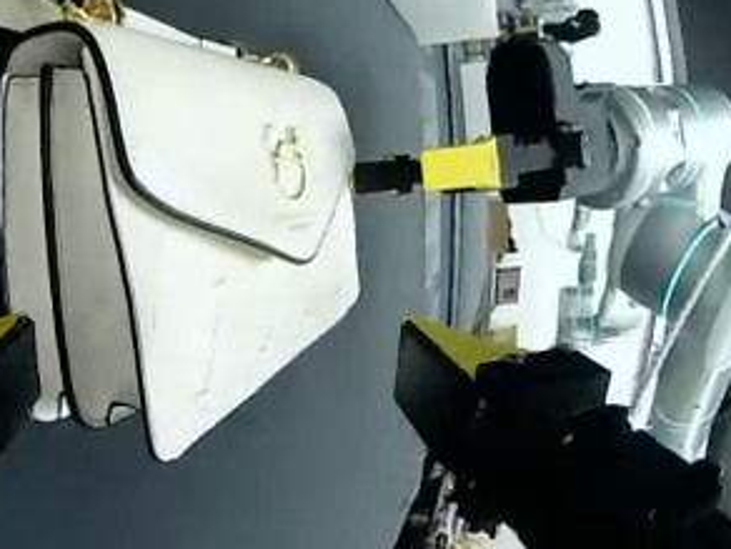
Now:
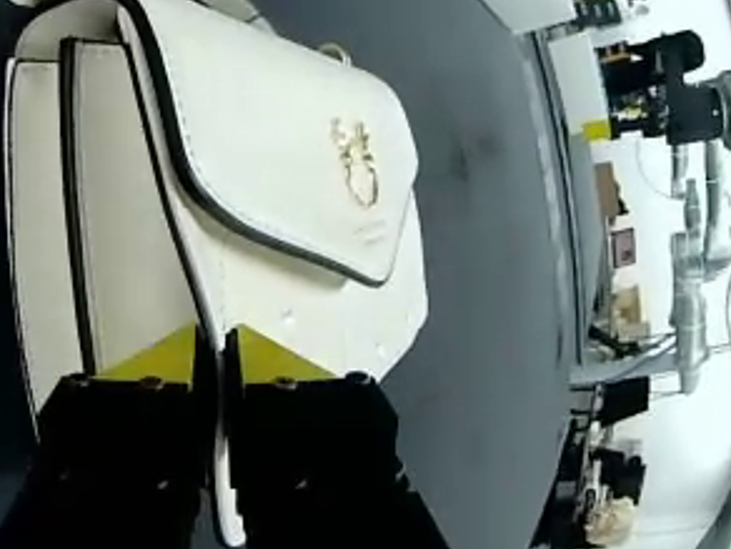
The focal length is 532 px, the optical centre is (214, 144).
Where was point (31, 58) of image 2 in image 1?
moved
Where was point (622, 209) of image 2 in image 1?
[511, 247]
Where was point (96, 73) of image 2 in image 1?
moved
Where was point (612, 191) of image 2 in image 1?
[503, 227]
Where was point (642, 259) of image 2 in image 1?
[525, 300]
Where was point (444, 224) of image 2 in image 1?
hidden
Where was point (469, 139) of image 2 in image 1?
hidden
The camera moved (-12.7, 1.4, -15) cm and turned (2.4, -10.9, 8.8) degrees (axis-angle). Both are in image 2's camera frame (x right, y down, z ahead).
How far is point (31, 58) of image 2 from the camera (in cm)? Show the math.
In image 1: it moved, so can't triangulate
Depth ≈ 14.5 cm
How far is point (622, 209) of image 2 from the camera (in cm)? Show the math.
In image 1: (511, 247)
Lens distortion: too large to triangulate
Depth ≈ 339.5 cm
